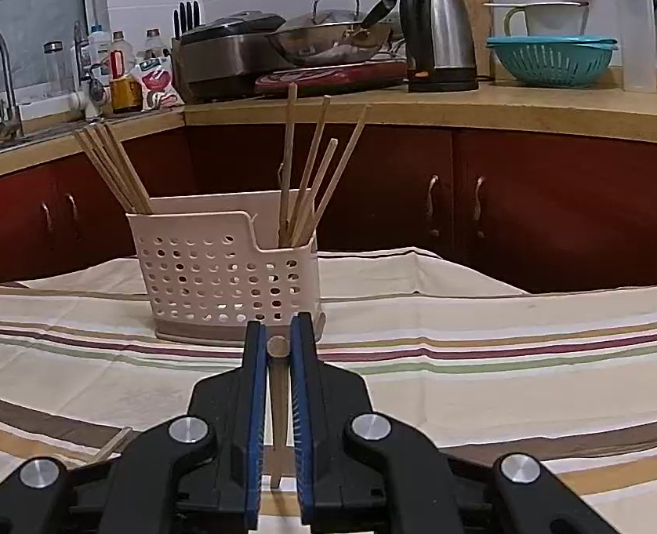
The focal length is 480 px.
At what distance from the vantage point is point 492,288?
0.594 metres

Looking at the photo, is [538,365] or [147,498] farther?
[538,365]

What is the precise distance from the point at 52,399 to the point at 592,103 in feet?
2.630

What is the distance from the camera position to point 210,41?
115.9 cm

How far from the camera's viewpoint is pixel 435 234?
2.694 feet

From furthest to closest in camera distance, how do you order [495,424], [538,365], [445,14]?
[445,14] → [538,365] → [495,424]

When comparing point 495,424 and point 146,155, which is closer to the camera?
point 495,424

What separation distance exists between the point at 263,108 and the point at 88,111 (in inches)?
29.71

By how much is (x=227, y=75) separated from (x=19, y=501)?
1.278 m

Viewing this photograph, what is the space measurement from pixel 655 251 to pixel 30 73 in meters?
1.853

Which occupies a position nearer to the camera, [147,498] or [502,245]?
[147,498]

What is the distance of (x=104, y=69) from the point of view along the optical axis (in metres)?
1.327

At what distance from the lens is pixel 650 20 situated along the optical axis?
2.302ft

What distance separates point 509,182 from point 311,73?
0.554 metres

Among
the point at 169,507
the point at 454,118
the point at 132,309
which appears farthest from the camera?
the point at 454,118

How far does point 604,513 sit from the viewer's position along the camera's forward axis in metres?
0.252

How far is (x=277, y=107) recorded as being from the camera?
93.6 centimetres

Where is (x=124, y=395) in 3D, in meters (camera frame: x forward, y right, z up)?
(0.414, -0.189, -0.126)

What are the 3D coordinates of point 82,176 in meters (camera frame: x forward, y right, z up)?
(0.952, -0.542, 0.192)

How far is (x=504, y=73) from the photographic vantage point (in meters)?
1.089

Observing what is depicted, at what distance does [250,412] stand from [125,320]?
51.6 centimetres

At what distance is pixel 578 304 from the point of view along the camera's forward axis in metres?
0.491

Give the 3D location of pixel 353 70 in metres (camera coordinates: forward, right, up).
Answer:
(1.013, 0.063, 0.436)
